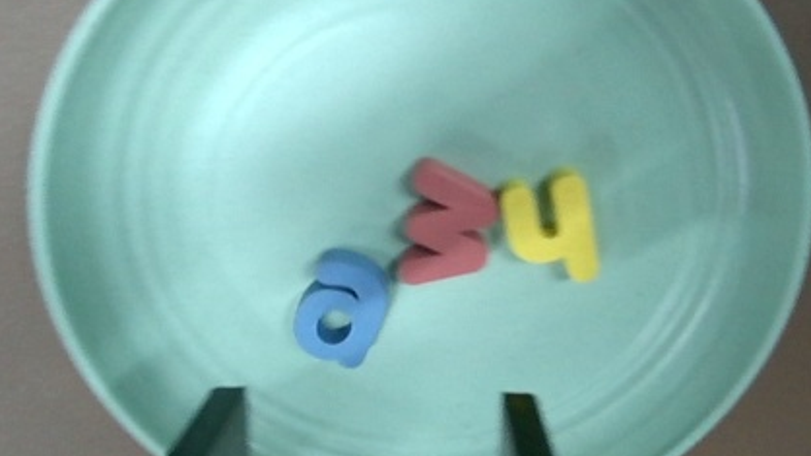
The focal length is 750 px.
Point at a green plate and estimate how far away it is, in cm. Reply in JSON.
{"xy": [373, 4], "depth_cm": 19.3}
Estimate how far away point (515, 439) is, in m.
0.138
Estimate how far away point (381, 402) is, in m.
0.239
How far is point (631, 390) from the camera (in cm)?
23.0
